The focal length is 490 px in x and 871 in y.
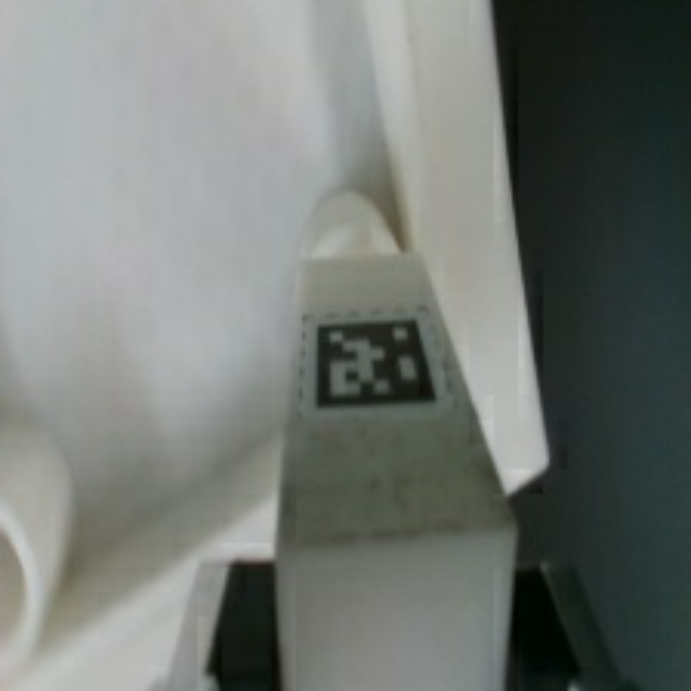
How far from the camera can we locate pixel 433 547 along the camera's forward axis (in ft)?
0.20

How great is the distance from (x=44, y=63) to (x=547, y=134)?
15.1cm

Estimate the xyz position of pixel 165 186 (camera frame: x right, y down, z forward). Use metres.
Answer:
(-0.056, -0.026, 0.146)

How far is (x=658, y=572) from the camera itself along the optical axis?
0.19m

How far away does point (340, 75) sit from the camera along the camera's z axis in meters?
0.14

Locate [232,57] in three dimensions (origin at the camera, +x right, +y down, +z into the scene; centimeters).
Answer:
(-3.4, -4.6, 14.1)

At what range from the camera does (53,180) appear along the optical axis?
144 mm

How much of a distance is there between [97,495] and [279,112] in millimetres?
93

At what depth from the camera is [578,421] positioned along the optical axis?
17.8 centimetres

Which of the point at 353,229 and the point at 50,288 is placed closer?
the point at 353,229

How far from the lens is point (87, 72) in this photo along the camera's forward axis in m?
0.14

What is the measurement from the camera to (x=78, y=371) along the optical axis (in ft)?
0.51

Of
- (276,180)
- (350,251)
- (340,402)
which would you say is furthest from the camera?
(276,180)

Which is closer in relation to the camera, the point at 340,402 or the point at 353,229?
the point at 340,402

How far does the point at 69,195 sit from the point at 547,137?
0.15m

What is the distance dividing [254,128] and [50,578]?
0.10 m

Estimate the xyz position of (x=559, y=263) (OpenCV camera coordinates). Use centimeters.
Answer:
(7.1, -1.5, 16.6)

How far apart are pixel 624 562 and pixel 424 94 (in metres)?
0.14

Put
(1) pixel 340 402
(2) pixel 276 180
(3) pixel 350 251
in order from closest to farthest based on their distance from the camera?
1. (1) pixel 340 402
2. (3) pixel 350 251
3. (2) pixel 276 180

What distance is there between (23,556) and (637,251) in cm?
20.1

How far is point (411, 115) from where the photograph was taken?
124 millimetres

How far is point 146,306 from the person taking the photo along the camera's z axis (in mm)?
153

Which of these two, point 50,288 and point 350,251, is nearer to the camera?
point 350,251
